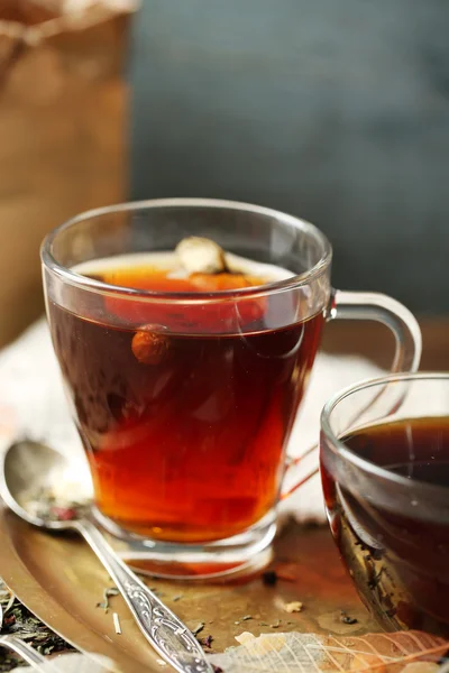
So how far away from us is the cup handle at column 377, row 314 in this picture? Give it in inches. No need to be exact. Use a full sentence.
Measured from the camera, the cup handle at column 377, row 314 is 16 in away.

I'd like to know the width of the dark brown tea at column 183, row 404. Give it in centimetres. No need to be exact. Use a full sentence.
To grasp the dark brown tea at column 183, row 404, the gripper must open about 7 cm.

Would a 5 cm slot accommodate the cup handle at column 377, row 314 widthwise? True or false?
true

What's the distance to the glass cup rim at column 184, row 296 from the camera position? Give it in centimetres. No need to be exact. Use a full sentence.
In this image, the depth of the glass cup rim at column 184, row 296 is roughly 37 cm.

